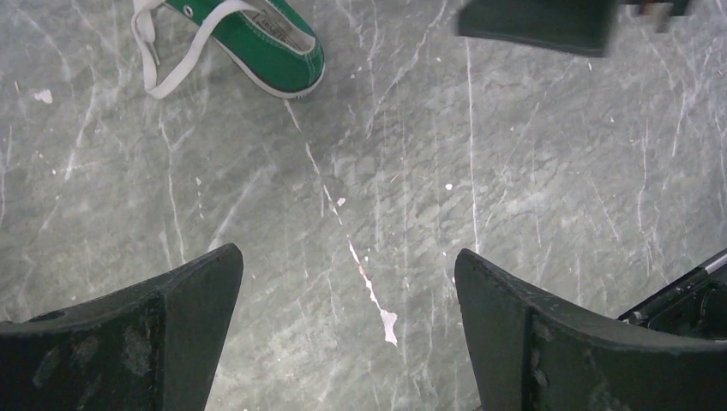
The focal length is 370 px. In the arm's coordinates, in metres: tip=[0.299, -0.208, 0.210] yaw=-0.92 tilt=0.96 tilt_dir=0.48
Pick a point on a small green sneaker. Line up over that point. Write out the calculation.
Small green sneaker: at (258, 29)
Going straight down, the gripper lands at: (305, 237)
Gap right in the image: about -0.045 m
Gap up in the image: about 0.162 m
Image right, in the arm's axes = (cos(yaw), sin(yaw)) = (cos(-0.92), sin(-0.92)) = (0.606, -0.796)
Image up, in the arm's axes = (-sin(yaw), cos(yaw)) = (0.796, 0.606)
Move = gap right * image right + gap up * image up = -0.045 * (0.606, -0.796) + 0.162 * (0.796, 0.606) = (0.102, 0.134) m
New position = tip + move = (0.299, -0.208) + (0.102, 0.134) = (0.401, -0.074) m
Distance to move = sqrt(0.102^2 + 0.134^2) = 0.168 m
Lined up already (within 0.02 m)? 0.168 >= 0.02, so no
